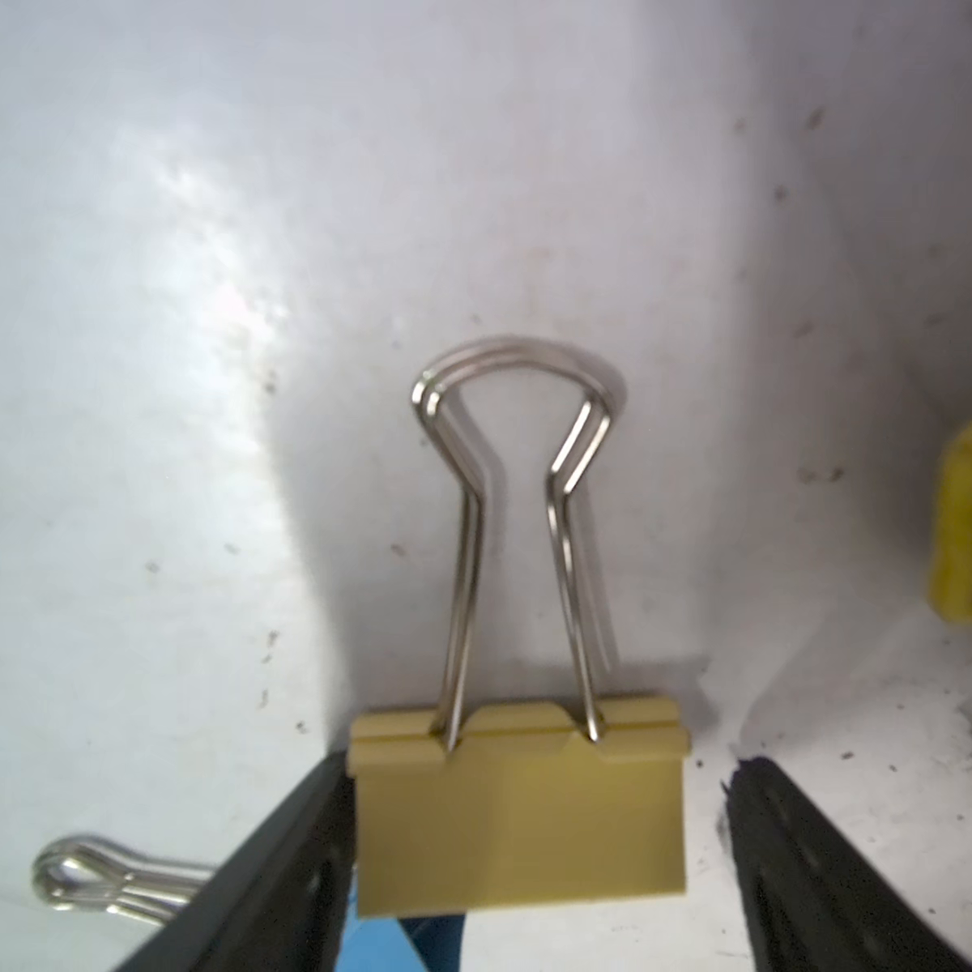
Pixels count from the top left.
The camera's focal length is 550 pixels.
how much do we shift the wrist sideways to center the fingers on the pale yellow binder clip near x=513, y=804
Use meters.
Left by 0.006 meters
